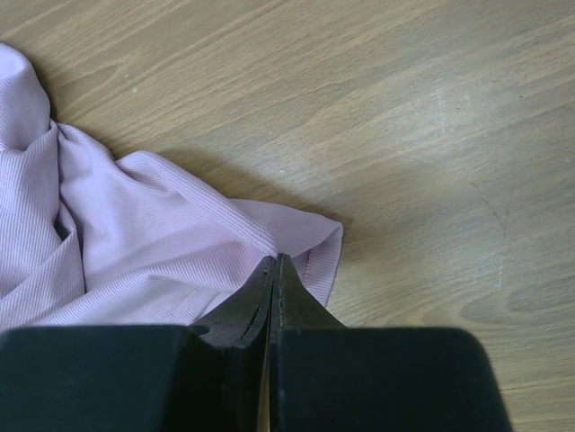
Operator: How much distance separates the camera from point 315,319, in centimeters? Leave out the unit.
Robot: 8.2
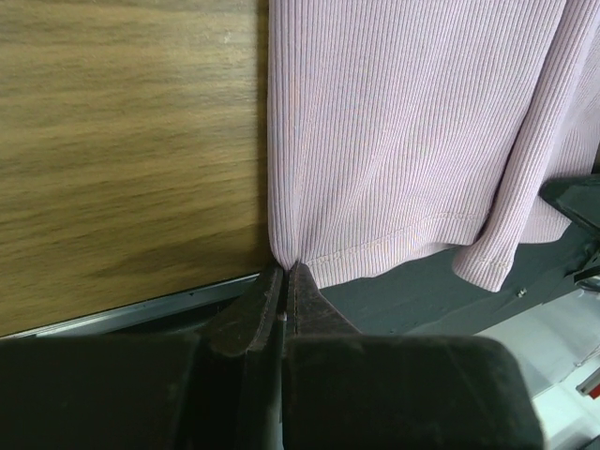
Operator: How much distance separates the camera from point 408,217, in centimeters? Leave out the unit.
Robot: 15.9
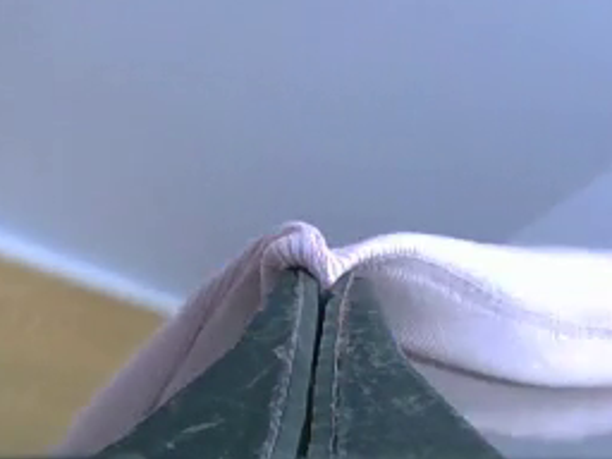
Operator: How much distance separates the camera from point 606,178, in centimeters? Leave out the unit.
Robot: 101.9
